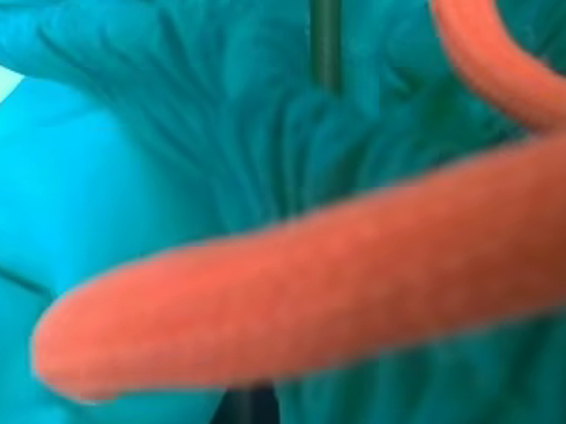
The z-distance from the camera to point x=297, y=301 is 7 centimetres.
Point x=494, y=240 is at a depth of 6 centimetres.
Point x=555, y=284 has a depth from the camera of 7 centimetres.
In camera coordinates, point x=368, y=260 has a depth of 6 centimetres.
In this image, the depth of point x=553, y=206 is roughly 6 centimetres.
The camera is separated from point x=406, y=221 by 6 centimetres.
